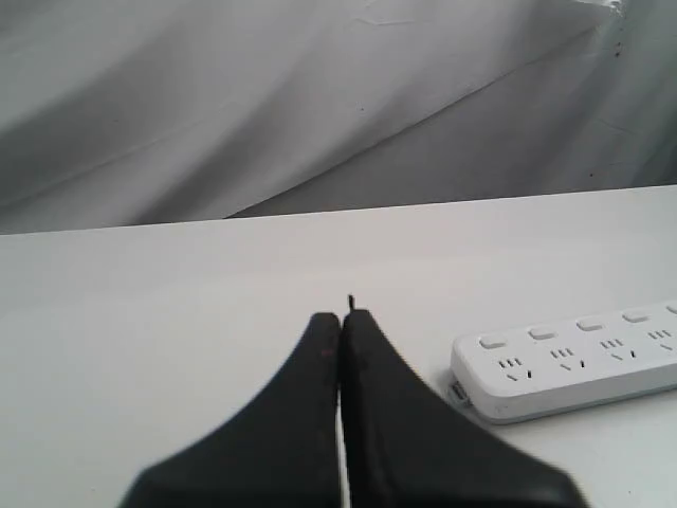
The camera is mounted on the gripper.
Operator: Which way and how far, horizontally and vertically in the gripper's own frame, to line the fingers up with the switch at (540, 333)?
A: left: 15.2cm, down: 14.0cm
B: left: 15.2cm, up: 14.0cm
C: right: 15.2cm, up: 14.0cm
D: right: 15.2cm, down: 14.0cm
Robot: D
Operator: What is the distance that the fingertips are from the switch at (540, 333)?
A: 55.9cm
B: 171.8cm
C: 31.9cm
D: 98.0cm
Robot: C
